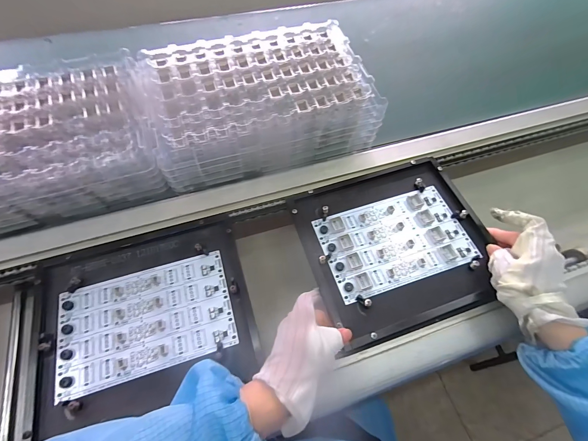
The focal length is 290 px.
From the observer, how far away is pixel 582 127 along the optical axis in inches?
24.06

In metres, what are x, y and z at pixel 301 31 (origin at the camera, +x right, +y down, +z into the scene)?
(0.012, -0.319, 0.482)

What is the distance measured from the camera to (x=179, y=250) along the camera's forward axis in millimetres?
412

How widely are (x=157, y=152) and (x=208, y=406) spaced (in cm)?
29.9

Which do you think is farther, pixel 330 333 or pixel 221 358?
pixel 221 358

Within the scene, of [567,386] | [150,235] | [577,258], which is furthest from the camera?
[577,258]

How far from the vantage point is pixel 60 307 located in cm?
36.4

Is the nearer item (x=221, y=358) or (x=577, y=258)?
(x=221, y=358)

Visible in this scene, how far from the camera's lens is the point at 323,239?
0.413 m

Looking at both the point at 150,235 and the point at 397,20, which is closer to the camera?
the point at 150,235

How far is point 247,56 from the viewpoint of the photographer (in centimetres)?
45.6

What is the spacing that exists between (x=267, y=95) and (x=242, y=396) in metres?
0.377

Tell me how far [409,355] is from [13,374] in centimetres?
53.3

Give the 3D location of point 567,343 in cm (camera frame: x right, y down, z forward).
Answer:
(29.1, 13.1, 30.4)

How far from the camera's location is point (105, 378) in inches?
13.14

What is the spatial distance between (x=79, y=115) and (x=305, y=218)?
13.51 inches

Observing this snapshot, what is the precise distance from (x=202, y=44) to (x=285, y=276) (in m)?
0.401

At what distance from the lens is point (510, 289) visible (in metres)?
0.332

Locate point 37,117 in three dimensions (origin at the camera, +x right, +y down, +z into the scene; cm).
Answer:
(-34.5, -13.9, 38.4)

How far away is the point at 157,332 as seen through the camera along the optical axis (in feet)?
1.172

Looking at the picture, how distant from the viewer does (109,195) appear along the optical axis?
0.414 metres

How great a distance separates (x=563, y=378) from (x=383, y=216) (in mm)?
262

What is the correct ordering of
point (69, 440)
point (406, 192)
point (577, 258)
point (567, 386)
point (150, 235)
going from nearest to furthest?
point (69, 440) → point (567, 386) → point (150, 235) → point (406, 192) → point (577, 258)
